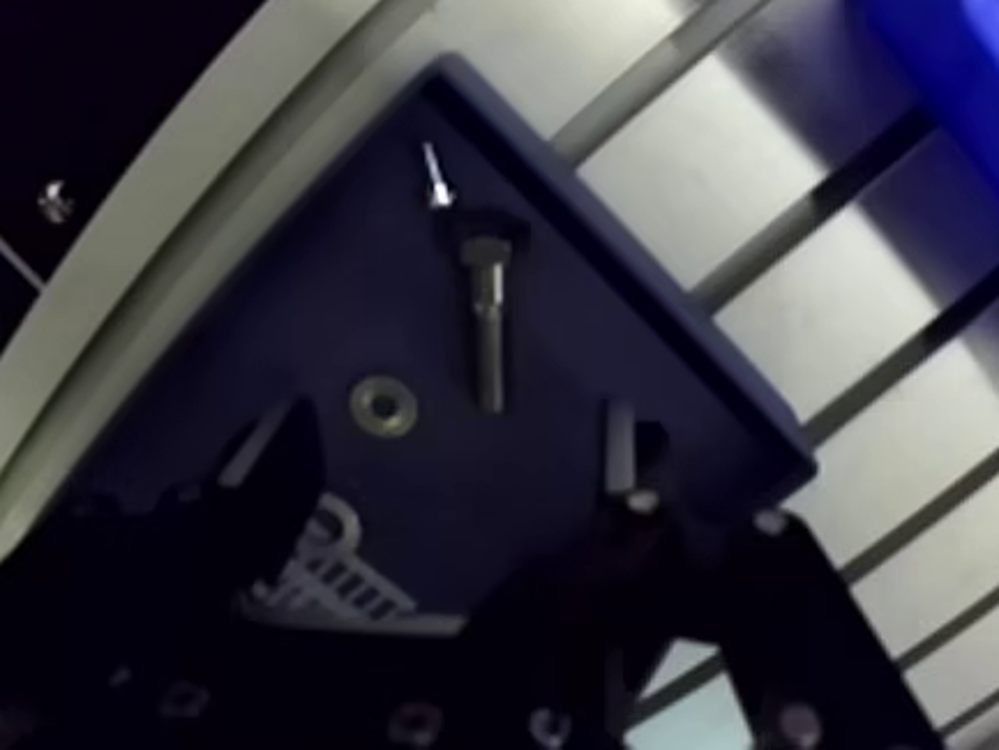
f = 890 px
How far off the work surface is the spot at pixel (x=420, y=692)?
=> ~13.4 centimetres
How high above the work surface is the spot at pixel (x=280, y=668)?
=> ~13.1 centimetres
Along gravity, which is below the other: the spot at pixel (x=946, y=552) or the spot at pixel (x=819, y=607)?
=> the spot at pixel (x=946, y=552)
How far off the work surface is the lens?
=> ~19.9 centimetres
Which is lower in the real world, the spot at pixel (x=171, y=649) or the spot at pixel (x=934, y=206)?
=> the spot at pixel (x=934, y=206)
